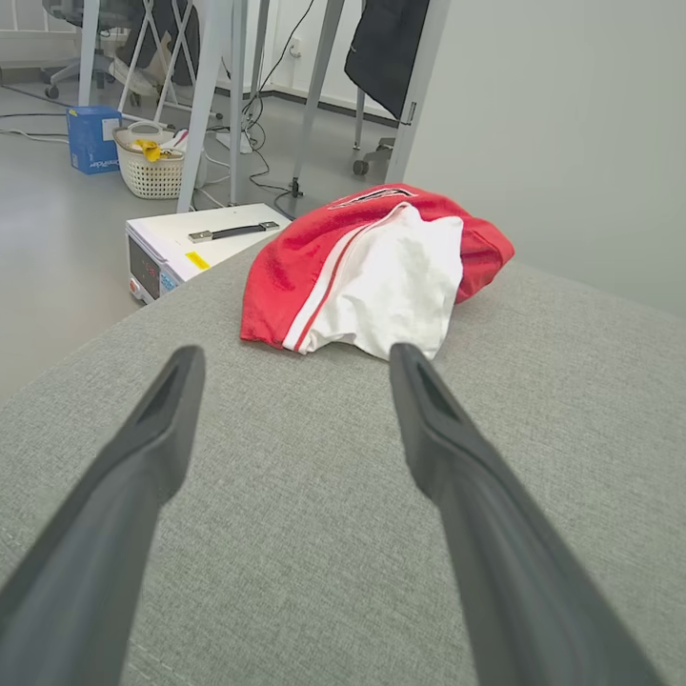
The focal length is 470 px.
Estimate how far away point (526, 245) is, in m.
0.678
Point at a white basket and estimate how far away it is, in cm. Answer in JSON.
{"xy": [153, 177], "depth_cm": 128.7}
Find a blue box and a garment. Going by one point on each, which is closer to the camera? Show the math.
Blue box: pixel (94, 122), depth ≈ 137.7 cm
Garment: pixel (366, 272), depth ≈ 29.5 cm
Comparison: 29.5 < 137.7
Closer to the camera: garment
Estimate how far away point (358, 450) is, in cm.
24.4
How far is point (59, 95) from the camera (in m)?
2.196
